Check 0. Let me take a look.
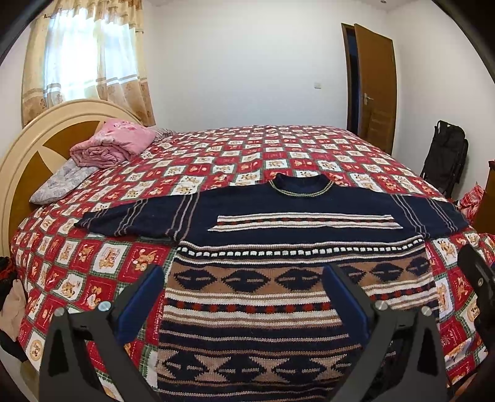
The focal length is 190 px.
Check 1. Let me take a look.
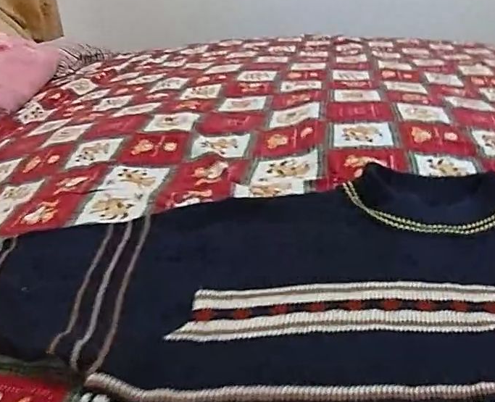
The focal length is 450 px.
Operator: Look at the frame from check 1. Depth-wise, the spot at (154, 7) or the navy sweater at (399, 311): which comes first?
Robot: the navy sweater at (399, 311)
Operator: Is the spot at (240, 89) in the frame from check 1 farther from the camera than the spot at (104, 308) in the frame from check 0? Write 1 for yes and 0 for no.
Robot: 1
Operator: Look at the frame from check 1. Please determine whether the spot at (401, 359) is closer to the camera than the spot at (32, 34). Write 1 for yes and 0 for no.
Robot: 1
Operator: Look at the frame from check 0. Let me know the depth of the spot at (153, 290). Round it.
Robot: approximately 0.1 metres
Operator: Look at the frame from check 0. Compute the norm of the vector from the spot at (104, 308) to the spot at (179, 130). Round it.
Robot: approximately 2.4 metres
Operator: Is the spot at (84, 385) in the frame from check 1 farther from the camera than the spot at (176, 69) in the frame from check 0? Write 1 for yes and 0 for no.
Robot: 0
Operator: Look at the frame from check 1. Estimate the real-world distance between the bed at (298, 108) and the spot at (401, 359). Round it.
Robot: approximately 0.5 metres
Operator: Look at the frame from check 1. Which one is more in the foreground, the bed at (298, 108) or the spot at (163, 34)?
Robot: the bed at (298, 108)
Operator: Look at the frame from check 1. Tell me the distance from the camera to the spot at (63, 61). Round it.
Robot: approximately 1.4 metres
